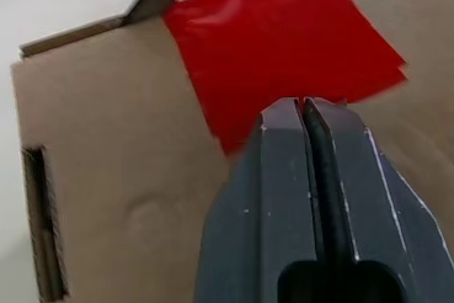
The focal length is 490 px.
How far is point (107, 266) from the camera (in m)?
0.09
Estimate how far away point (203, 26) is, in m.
0.12
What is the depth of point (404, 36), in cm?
11.8
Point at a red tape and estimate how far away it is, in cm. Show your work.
Location: (277, 33)
Endpoints: (192, 83), (359, 13)
Size in the image = sqrt((359 - 192)**2 + (83 - 13)**2) = 181 px
Physical size ~ 4.5 cm
Distance from the camera = focal length * physical size / size in the image = 490 * 4.5 / 181 = 12.2 cm
